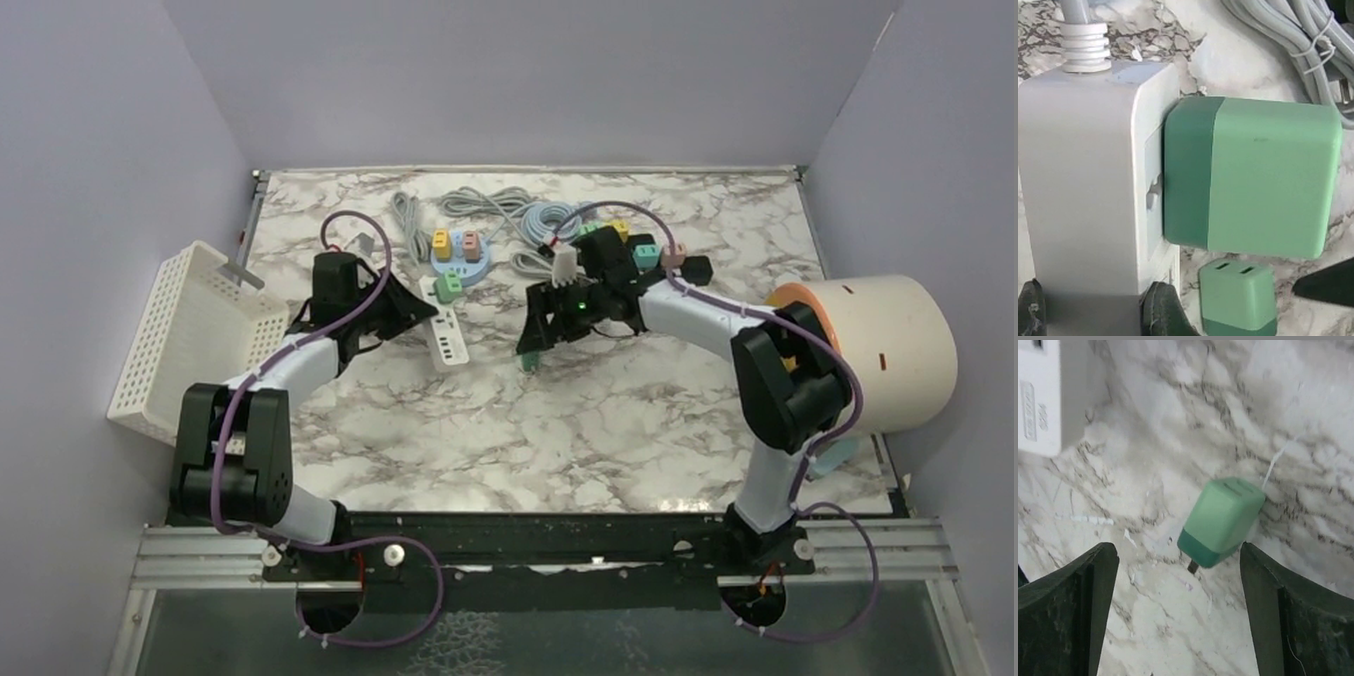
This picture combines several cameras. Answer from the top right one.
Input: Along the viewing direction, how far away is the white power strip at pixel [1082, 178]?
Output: 12 cm.
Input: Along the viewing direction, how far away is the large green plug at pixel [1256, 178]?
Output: 13 cm.
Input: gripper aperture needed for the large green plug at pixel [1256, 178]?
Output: 4 cm.
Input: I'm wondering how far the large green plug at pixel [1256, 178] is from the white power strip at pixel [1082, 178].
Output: 5 cm.
